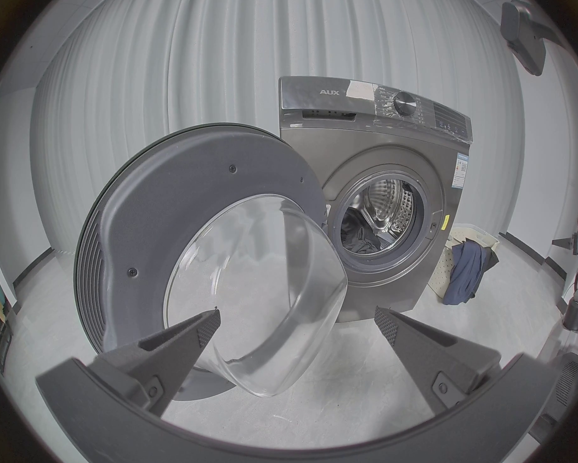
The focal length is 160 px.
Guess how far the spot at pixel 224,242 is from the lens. Looks like 171 mm.
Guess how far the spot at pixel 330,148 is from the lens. Looks like 339 mm.
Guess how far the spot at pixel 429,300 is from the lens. Looks like 659 mm.
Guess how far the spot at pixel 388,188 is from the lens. Looks like 668 mm.
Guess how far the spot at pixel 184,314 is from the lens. Looks like 139 mm.
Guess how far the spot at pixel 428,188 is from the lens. Looks like 375 mm.
